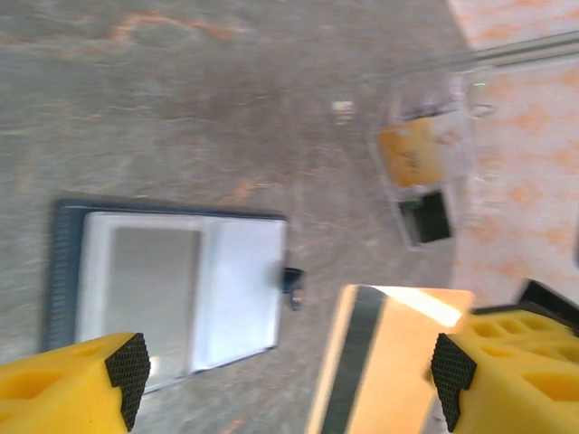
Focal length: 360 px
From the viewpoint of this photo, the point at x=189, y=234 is 20.3 centimetres away.
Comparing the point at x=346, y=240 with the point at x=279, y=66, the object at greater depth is the point at x=346, y=240.
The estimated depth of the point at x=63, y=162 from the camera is 15.9 centimetres.
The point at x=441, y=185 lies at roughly 40.8 centimetres from the camera.
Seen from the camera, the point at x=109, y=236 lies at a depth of 16.8 centimetres.
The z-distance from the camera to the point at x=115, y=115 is 17.4 centimetres.
